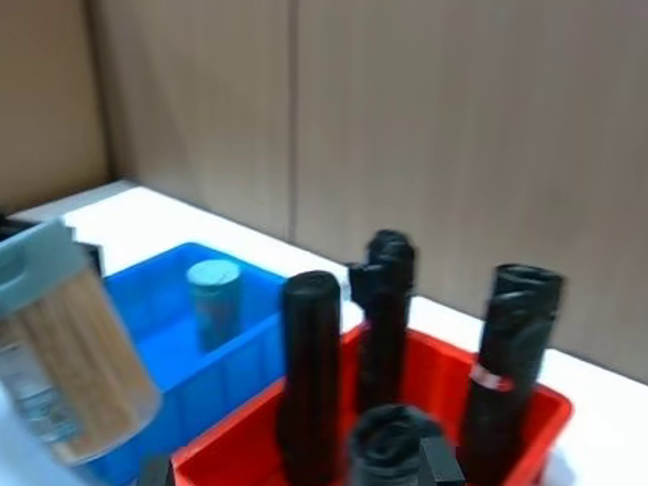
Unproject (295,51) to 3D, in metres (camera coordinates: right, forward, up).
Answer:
(-0.033, 0.676, 0.212)

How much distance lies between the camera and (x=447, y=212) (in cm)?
63.2

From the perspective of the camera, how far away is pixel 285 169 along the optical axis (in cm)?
74.8

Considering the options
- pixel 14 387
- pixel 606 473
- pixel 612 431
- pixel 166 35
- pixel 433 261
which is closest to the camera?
pixel 14 387

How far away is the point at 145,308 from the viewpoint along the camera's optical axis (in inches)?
23.49

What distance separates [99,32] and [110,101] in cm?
10.0

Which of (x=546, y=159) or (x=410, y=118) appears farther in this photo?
(x=410, y=118)

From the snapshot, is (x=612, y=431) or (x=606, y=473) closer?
(x=606, y=473)

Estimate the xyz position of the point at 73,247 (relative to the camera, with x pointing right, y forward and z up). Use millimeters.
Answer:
(-87, 203, -2)

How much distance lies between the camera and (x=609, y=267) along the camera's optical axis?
551 mm

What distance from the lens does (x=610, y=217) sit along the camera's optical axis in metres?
0.535

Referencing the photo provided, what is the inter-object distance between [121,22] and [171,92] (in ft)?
0.408

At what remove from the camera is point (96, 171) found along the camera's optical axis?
0.953 metres

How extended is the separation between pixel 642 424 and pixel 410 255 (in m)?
0.263

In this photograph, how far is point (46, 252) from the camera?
7.56 inches

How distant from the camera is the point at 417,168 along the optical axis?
63.5cm

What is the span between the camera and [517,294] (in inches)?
15.24

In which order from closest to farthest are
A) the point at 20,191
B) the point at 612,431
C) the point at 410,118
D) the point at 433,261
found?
the point at 612,431, the point at 410,118, the point at 433,261, the point at 20,191

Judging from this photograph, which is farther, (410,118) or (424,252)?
(424,252)

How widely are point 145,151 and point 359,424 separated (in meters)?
0.734

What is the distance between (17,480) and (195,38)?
1.818 feet

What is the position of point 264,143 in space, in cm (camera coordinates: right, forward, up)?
(-7.5, 75.5, 12.3)

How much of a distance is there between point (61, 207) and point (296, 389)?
24.54 inches
